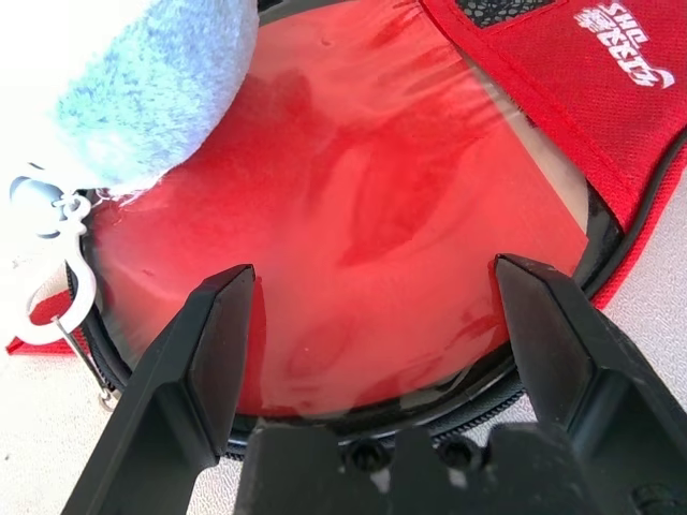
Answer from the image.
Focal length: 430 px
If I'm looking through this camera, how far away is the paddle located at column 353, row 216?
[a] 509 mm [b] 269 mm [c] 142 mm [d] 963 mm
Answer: [c] 142 mm
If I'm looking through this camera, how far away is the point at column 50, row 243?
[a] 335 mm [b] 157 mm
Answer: [b] 157 mm
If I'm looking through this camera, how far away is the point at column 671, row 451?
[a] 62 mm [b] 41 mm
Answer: [a] 62 mm
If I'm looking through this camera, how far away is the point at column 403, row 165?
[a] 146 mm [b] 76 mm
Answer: [a] 146 mm
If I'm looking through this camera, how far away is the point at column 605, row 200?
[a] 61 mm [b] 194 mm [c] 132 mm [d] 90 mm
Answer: [c] 132 mm
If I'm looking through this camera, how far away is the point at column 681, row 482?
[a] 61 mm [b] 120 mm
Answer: [a] 61 mm
